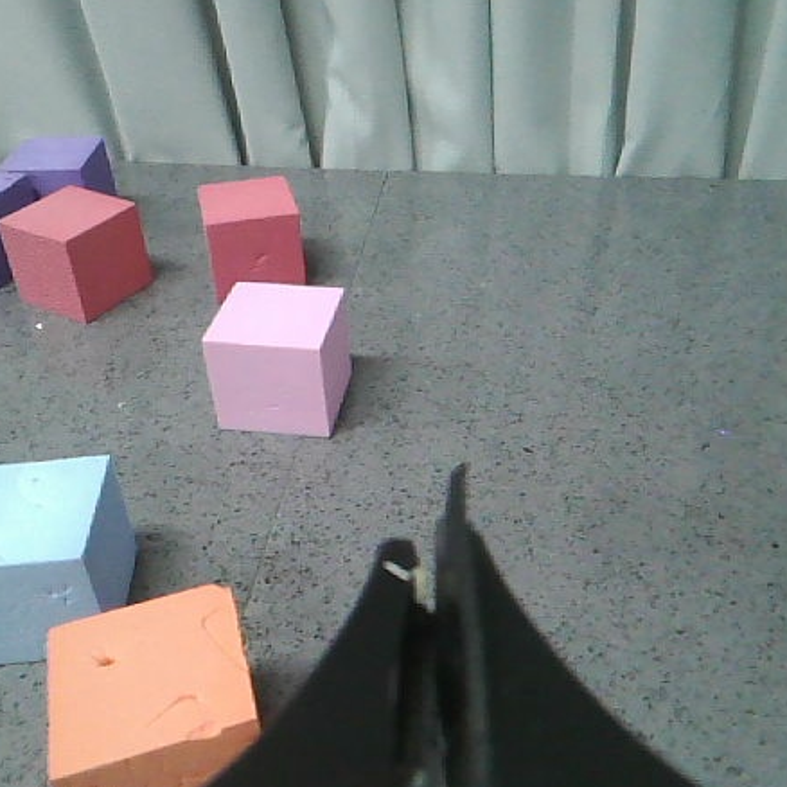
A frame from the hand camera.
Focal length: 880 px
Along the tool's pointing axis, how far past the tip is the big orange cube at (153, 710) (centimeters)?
The big orange cube at (153, 710) is 12.9 centimeters ahead.
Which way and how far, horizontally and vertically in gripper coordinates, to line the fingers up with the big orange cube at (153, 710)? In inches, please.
To line the gripper up with the big orange cube at (153, 710) in its own frame, it should move 3.5 inches left and 5.3 inches down.
